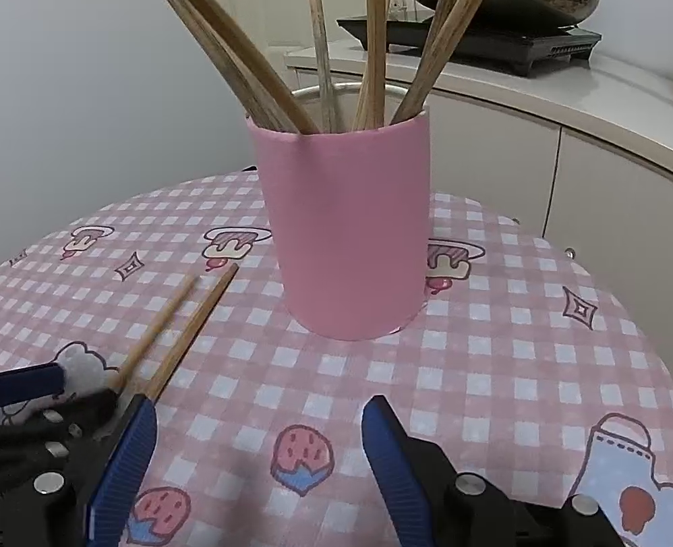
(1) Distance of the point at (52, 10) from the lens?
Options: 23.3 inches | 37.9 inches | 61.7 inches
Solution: 37.9 inches
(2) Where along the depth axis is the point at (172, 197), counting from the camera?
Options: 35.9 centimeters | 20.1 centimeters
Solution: 35.9 centimeters
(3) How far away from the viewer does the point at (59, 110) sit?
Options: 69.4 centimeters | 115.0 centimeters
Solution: 115.0 centimeters
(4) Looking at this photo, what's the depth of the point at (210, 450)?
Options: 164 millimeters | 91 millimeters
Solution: 164 millimeters
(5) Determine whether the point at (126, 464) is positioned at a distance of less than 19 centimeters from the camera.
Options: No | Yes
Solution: Yes
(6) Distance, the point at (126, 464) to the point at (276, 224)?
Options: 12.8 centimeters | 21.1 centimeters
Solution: 12.8 centimeters
